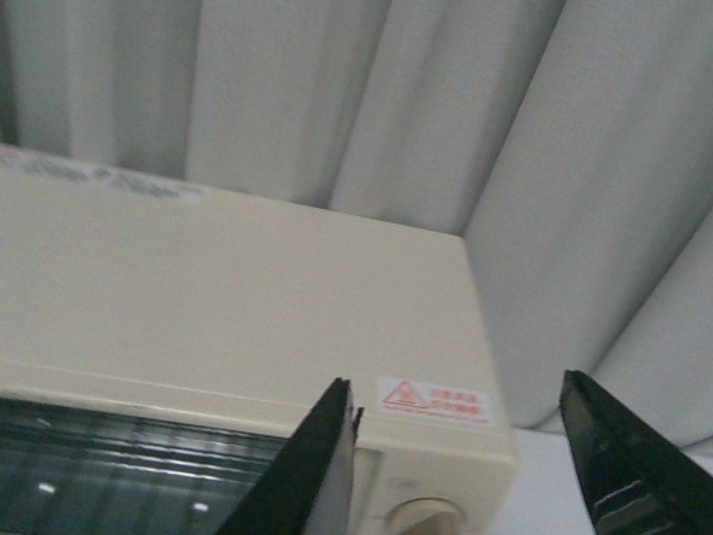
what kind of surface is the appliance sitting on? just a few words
a plain white surface
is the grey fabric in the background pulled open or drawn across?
it's drawn across, hanging in folds behind the appliance.
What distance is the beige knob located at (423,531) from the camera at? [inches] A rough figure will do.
10 inches
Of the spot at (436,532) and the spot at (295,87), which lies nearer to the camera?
the spot at (436,532)
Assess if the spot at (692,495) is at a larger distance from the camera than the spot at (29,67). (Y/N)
N
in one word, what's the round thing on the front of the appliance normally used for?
turning
